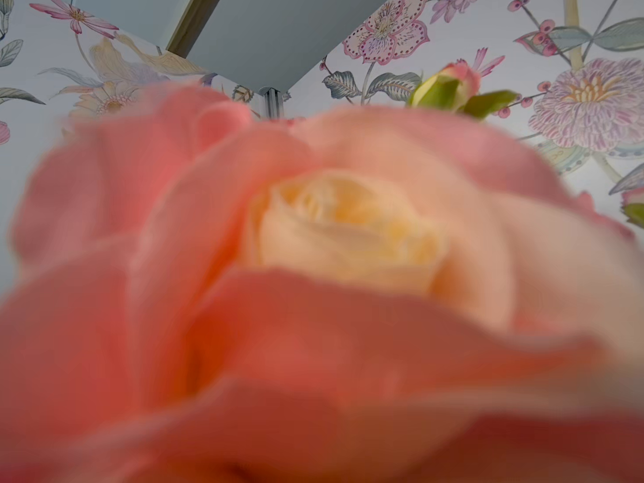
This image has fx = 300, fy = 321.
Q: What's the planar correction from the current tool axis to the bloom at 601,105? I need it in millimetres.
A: right by 323 mm; up by 40 mm
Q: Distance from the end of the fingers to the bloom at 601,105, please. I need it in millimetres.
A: ~413 mm
